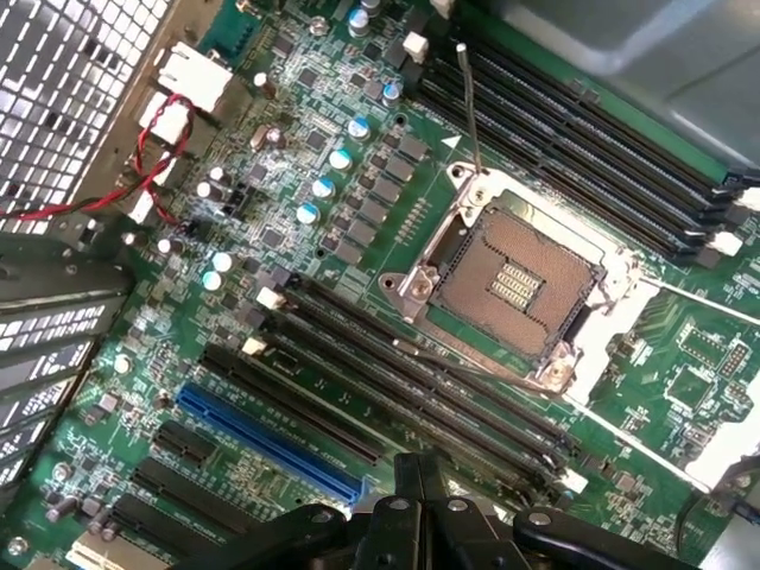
If I poke the CPU socket on its left side, will it slide toward the centre of the photo?
no
Once the photo is flipped top to bottom, which side of the frame holds the CPU socket, right or left?
right
